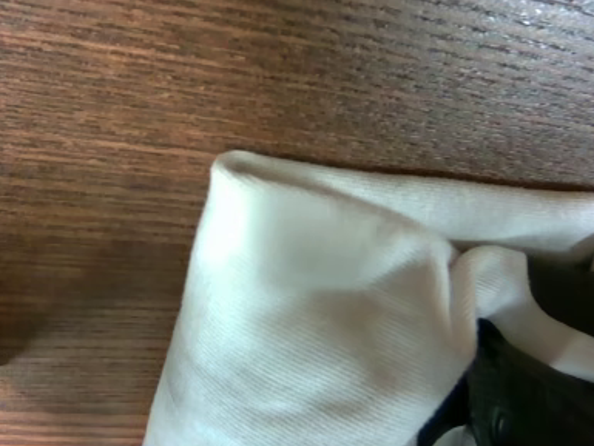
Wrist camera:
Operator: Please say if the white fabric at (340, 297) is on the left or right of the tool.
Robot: Right.
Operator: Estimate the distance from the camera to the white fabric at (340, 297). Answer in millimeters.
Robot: 83mm.
